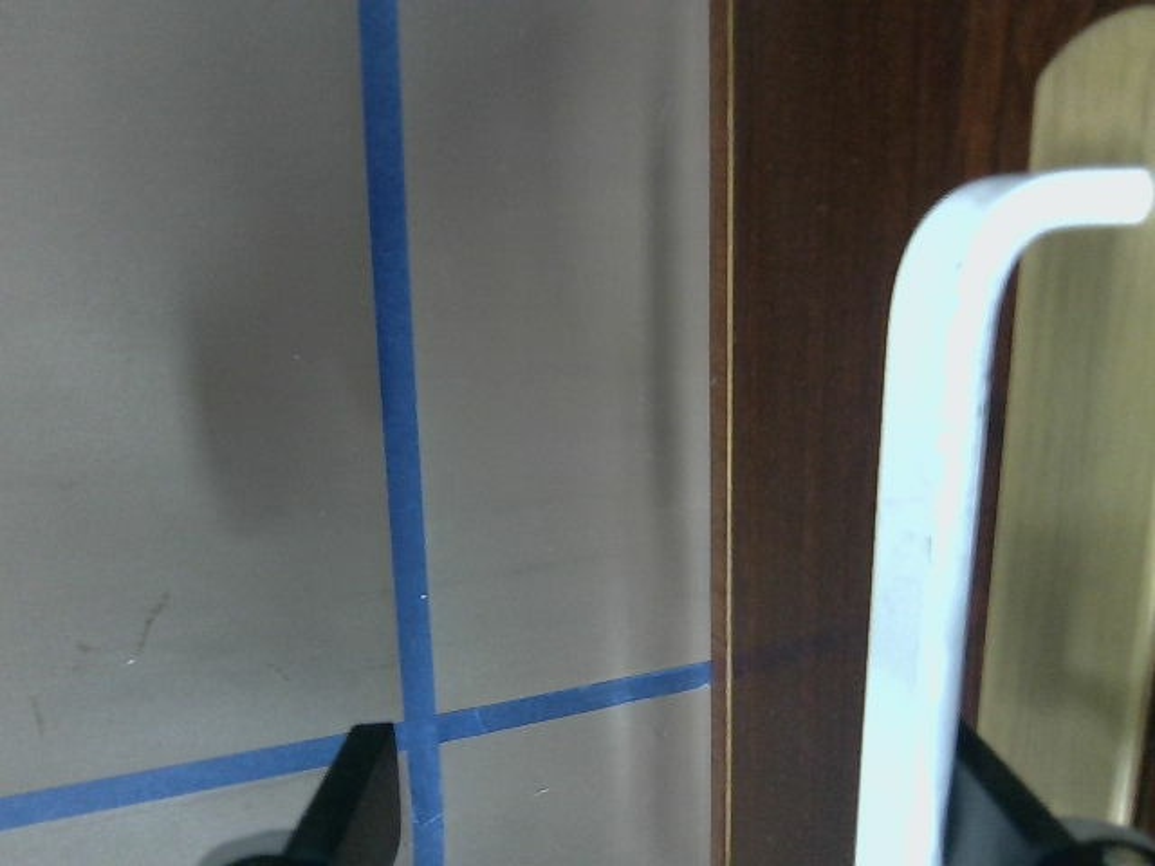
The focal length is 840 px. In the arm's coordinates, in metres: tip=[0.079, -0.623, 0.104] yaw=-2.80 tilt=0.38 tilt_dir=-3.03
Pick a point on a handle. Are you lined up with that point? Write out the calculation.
Handle: pixel (930, 543)
Where the gripper would land: (497, 558)
Offset right in the picture ≈ 0.024 m
Offset up in the picture ≈ 0.049 m
Picture right, in the arm's axes = (cos(yaw), sin(yaw)) = (cos(-2.80), sin(-2.80)) = (-0.942, -0.335)
Picture up, in the arm's axes = (-sin(yaw), cos(yaw)) = (0.335, -0.942)
Move = offset right * picture right + offset up * picture up = 0.024 * (-0.942, -0.335) + 0.049 * (0.335, -0.942) = (-0.006, -0.054) m
Target = tip + move = (0.079, -0.623) + (-0.006, -0.054) = (0.073, -0.677) m
Distance to move = sqrt((-0.006)^2 + (-0.054)^2) = 0.054 m
Lined up (within 0.02 m)? 0.054 >= 0.02, so no
